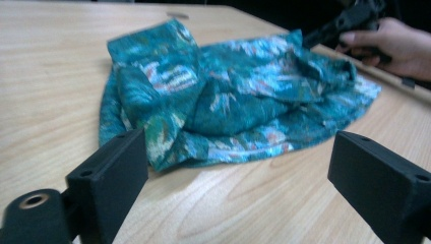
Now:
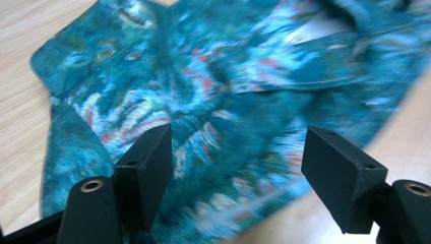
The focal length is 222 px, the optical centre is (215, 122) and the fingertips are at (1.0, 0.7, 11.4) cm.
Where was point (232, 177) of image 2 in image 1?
[230, 136]
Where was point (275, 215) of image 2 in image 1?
[256, 161]
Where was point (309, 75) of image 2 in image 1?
[287, 94]
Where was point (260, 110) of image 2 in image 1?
[255, 102]
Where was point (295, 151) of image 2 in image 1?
[273, 133]
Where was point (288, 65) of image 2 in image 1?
[274, 87]
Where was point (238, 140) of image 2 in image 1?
[239, 113]
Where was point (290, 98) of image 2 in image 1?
[274, 103]
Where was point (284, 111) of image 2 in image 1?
[269, 110]
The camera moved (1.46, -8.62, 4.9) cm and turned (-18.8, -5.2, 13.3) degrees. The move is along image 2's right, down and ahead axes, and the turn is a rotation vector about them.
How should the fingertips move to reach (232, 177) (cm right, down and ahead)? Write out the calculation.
Match in image 1: (230, 136)
Lens distortion: small
With the camera's turn undone = (230, 136) rotated by (18.8, 5.2, -13.3) degrees = (246, 56)
Disparity in y = 56 - 177 = -121 px
Pixels from centre = 56 - 122 = -66 px
Depth = (focal length * move down - pixels from centre * move ahead) / disparity = (222 * (-8.62) - (-66) * 4.9) / (-121) = (-1913.64 - (-323.4)) / (-121) = -1590.24 / (-121) = 13.1 cm
Right of the camera = (x - centre x) * depth / focal length = (232 - 215) * 13.1 / 222 = 1.0 cm
Down from the camera = (y - centre y) * depth / focal length = (177 - 122) * 13.1 / 222 = 3.2 cm
Offset = (right, down, depth) - fingertips = (1.0, 3.2, 13.1) - (1.0, 0.7, 11.4) = (0.0, 2.5, 1.7) cm
Between the fingers? no
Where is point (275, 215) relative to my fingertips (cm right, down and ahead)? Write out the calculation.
Match in image 1: (256, 161)
Lens distortion: small
With the camera's turn undone = (256, 161) rotated by (18.8, 5.2, -13.3) degrees = (277, 75)
Disparity in y = 75 - 215 = -140 px
Pixels from centre = 75 - 122 = -47 px
Depth = (focal length * move down - pixels from centre * move ahead) / disparity = (222 * (-8.62) - (-47) * 4.9) / (-140) = (-1913.64 - (-230.3)) / (-140) = -1683.34 / (-140) = 12.0 cm
Right of the camera = (x - centre x) * depth / focal length = (275 - 215) * 12.0 / 222 = 3.2 cm
Down from the camera = (y - centre y) * depth / focal length = (215 - 122) * 12.0 / 222 = 5.0 cm
Offset = (right, down, depth) - fingertips = (3.2, 5.0, 12.0) - (1.0, 0.7, 11.4) = (2.2, 4.3, 0.6) cm
Between the fingers? no
